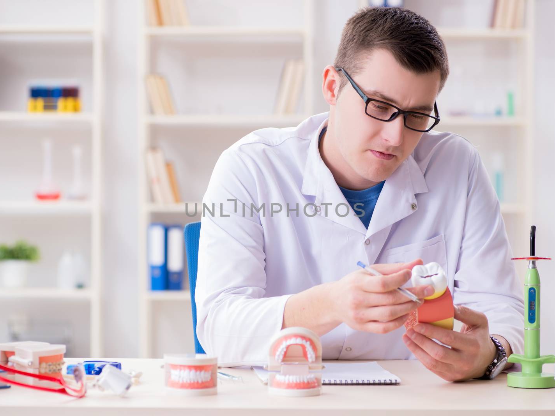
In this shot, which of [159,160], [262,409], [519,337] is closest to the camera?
[262,409]

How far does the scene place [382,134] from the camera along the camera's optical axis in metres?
1.27

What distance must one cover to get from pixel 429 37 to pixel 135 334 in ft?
7.75

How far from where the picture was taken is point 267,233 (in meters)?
1.39

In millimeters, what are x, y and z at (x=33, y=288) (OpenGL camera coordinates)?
(-1220, -402, -3055)

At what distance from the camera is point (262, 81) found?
10.3ft

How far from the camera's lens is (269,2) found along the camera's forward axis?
313 centimetres

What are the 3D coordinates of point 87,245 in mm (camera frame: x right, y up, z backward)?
(-979, -191, -3146)

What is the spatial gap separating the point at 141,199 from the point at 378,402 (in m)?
2.28

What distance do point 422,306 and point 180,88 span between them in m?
2.45

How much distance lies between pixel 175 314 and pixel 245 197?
1.93 meters

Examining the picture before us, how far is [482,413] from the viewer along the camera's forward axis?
2.52ft

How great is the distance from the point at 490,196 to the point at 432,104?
0.33 metres

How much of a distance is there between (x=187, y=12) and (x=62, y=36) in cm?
65

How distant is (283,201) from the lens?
55.3 inches

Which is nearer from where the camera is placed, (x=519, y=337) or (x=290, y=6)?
(x=519, y=337)

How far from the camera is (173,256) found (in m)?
2.92

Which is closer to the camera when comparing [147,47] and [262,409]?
[262,409]

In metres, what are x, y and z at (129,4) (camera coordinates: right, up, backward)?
(-0.75, 1.04, -3.12)

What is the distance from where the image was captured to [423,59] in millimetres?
1223

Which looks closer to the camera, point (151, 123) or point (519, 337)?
point (519, 337)

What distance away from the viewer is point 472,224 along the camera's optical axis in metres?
1.42

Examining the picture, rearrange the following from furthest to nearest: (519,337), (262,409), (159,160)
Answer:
(159,160), (519,337), (262,409)
